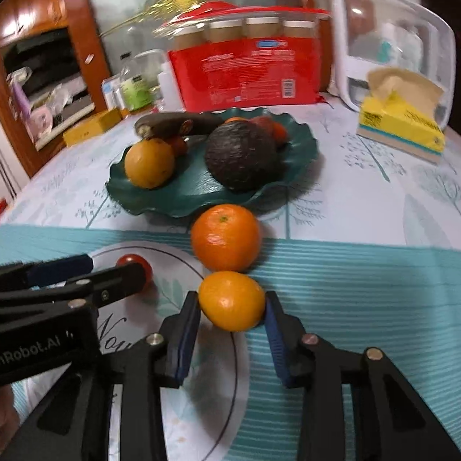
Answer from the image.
So which one is bigger in real life, the rough dark avocado at (241,156) or the small orange at (231,298)?
Answer: The rough dark avocado.
The small orange at (231,298) doesn't move, so does the rough dark avocado at (241,156) have to travel farther from the camera or closer to the camera to get to it?
Answer: Closer.
When the bigger orange at (225,236) is the comparison point, does the green plate at (191,190) sit closer to the camera or farther from it?
Answer: Farther.
In image coordinates, must the bigger orange at (225,236) move up or down to reach the rough dark avocado at (241,156)?
Answer: Up.
Please state whether the small orange at (231,298) is down or up from the green plate at (191,190) in the image frame.
Answer: Down.
